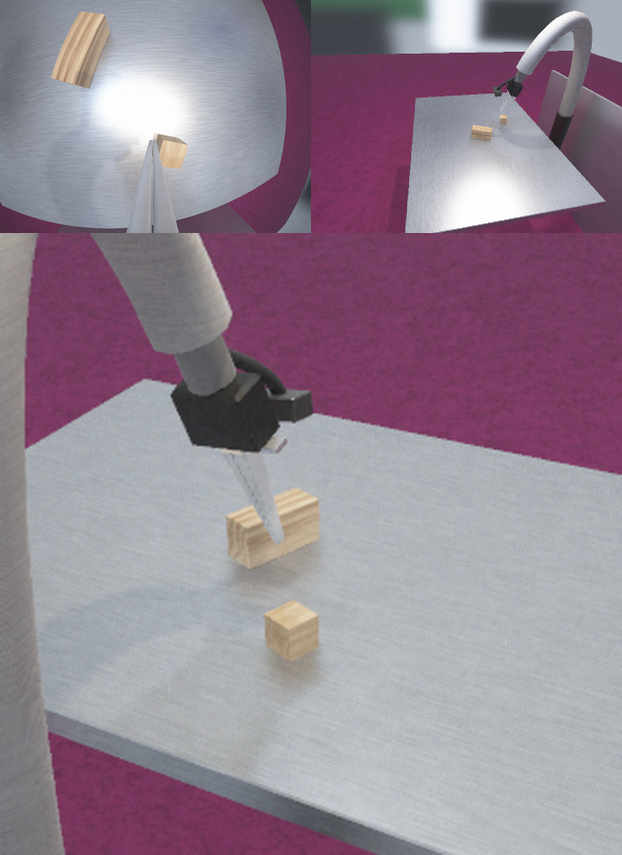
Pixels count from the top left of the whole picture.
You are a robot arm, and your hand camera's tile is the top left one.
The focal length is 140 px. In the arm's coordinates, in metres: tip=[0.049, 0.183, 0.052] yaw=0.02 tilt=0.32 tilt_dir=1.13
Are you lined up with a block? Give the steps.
Block: pixel (171, 151)
Where the gripper would land: (144, 126)
Error right in the picture ~ 0.032 m
Error up in the picture ~ -0.028 m
Picture right, in the arm's axes = (cos(yaw), sin(yaw)) = (cos(0.02), sin(0.02)) = (1.000, 0.020)
Picture up, in the arm's axes = (-sin(yaw), cos(yaw)) = (-0.020, 1.000)
Move = error right * picture right + error up * picture up = 0.032 * (1.000, 0.020) + (-0.028) * (-0.020, 1.000) = (0.033, -0.027) m
Target = tip + move = (0.049, 0.183) + (0.033, -0.027) = (0.082, 0.156) m
Distance to move = sqrt(0.033**2 + (-0.027)**2) = 0.043 m
Lined up (within 0.02 m)? 0.043 >= 0.02, so no
